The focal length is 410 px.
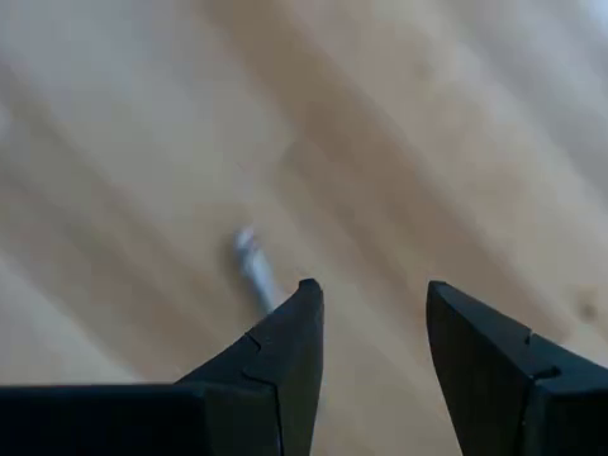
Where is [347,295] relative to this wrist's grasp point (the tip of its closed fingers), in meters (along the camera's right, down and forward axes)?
(0.001, 0.014, 0.091)

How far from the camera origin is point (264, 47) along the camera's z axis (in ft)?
0.629

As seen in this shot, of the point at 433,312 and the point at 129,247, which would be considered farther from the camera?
the point at 129,247

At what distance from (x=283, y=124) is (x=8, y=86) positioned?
11.8 cm

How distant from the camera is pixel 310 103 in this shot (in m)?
0.194

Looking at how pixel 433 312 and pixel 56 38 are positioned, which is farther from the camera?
pixel 56 38

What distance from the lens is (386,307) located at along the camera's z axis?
0.200 meters

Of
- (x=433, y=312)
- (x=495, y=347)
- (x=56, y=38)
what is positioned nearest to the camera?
(x=495, y=347)

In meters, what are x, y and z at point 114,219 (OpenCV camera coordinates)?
(-0.084, -0.004, 0.191)

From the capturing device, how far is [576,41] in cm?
20.0

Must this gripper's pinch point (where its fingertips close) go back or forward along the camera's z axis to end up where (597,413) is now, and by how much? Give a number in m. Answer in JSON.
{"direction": "back", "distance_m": 0.065}

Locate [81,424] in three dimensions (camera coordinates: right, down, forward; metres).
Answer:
(-0.019, 0.017, 0.037)

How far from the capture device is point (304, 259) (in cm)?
19.7

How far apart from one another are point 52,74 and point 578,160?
255mm

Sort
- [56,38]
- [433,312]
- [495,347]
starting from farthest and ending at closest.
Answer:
[56,38] > [433,312] > [495,347]

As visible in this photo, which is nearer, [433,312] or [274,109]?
[433,312]

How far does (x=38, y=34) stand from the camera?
18.7cm

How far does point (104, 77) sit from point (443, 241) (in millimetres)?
174

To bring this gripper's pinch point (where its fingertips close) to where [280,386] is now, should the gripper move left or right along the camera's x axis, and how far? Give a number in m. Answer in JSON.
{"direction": "left", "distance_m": 0.024}

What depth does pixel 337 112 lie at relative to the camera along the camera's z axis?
19.5cm

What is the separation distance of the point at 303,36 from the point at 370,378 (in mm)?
168

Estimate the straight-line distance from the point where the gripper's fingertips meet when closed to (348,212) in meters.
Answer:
0.093

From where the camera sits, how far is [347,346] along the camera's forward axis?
199mm

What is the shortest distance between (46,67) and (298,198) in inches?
4.82

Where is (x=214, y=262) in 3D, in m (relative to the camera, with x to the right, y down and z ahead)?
(-0.041, 0.016, 0.195)

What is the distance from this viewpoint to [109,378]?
194 mm

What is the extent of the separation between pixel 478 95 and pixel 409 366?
0.461 ft
